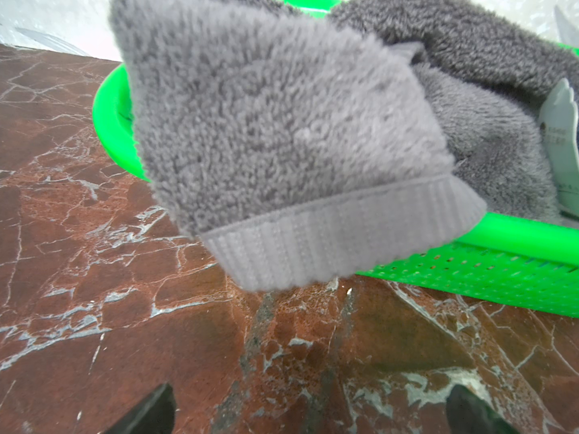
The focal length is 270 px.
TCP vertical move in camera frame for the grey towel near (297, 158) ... up
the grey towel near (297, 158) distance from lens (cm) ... 7.1
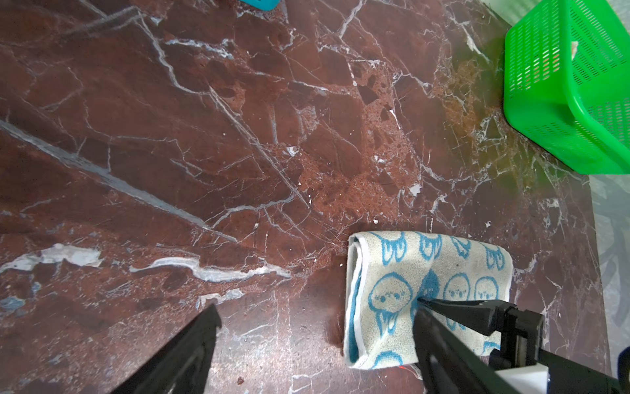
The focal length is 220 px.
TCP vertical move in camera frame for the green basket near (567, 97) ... up
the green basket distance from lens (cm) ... 30.2
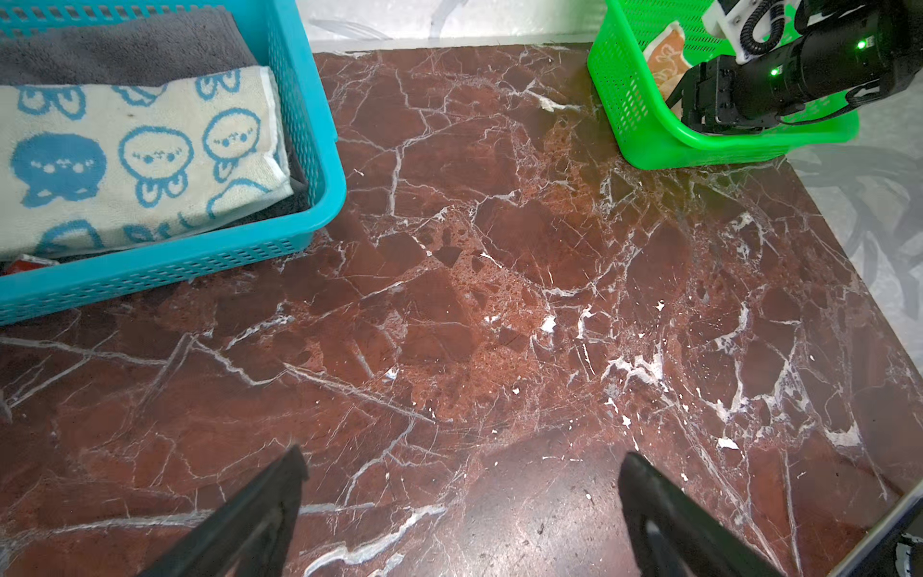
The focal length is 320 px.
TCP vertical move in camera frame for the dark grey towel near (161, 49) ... up
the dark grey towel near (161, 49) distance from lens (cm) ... 27.1
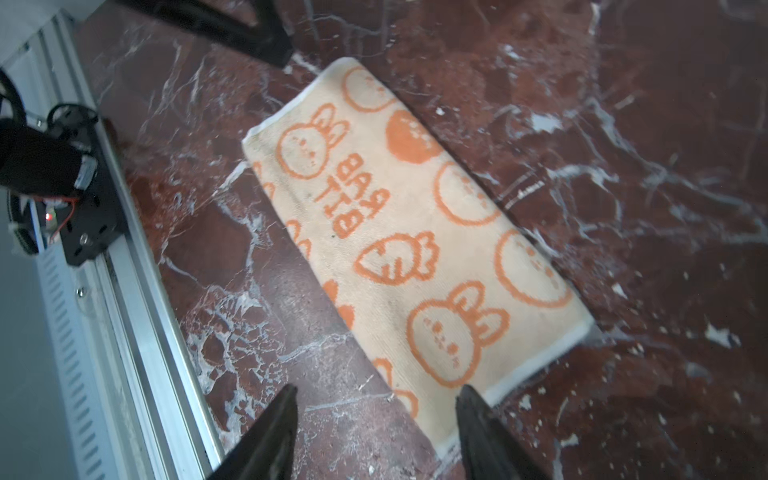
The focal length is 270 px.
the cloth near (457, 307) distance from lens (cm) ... 18.2
